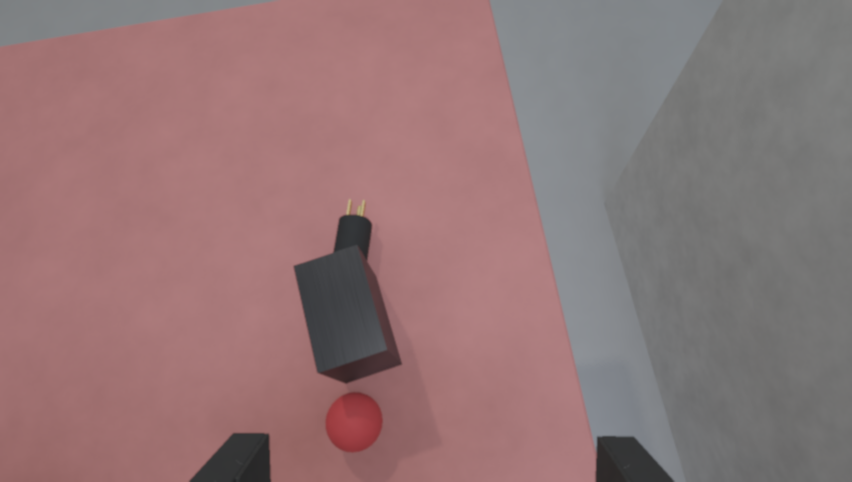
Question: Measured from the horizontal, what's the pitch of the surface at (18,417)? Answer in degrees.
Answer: 0

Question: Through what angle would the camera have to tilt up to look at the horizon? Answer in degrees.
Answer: 68

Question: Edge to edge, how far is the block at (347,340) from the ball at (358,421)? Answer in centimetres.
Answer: 1.1

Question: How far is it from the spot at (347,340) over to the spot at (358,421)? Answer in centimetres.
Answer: 6.3

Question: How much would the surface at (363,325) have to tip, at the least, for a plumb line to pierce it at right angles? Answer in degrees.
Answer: 0

